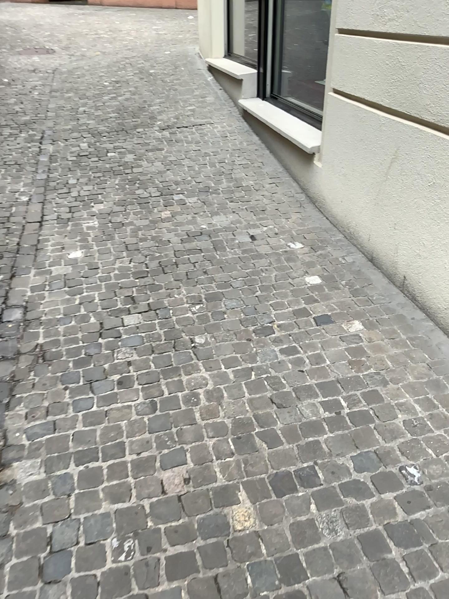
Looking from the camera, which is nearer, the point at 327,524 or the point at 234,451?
the point at 327,524

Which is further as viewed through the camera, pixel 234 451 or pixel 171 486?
pixel 234 451

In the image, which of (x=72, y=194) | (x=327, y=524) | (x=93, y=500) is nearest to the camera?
(x=327, y=524)

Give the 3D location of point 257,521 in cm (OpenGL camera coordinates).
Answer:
(11, -76, -165)

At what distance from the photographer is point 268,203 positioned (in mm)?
4105

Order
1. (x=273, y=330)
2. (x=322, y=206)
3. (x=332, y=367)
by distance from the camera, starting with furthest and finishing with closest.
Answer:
(x=322, y=206) → (x=273, y=330) → (x=332, y=367)

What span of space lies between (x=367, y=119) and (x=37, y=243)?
7.84ft

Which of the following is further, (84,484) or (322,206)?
(322,206)

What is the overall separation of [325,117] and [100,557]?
123 inches

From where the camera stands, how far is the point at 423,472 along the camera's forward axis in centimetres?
178

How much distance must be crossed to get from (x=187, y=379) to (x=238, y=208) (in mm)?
2064

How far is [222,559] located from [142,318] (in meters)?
1.43

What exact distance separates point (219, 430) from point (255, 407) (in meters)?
0.20

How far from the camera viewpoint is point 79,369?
2.37m

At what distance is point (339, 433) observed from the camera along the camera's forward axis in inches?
77.4

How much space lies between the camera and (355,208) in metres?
3.31

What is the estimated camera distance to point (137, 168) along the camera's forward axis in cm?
479

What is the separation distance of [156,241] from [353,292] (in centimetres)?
145

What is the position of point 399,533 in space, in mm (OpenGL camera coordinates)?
(563, -767, -1591)

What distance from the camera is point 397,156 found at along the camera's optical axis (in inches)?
108

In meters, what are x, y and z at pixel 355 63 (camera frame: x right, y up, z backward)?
(0.83, 1.44, -3.12)

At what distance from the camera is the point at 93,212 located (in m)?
4.00

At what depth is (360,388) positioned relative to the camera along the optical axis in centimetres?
218
